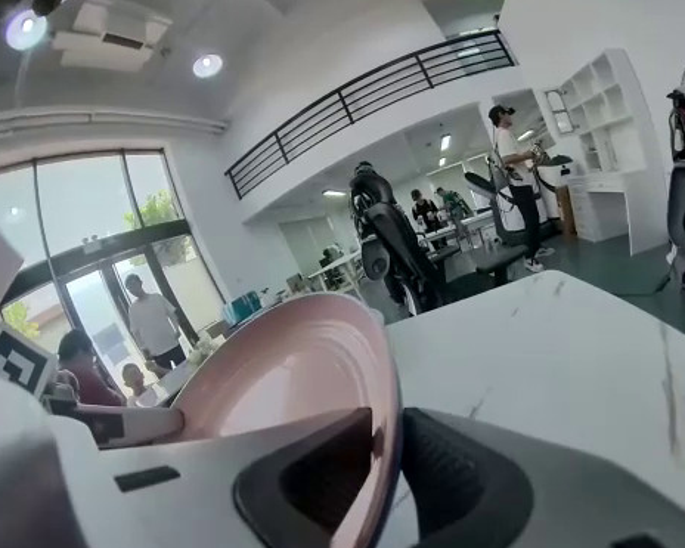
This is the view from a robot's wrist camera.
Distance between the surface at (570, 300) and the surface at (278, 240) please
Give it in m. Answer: about 6.04 m
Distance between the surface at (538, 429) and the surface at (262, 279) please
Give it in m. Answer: about 5.30 m
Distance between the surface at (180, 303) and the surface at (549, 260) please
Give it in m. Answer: about 5.47 m
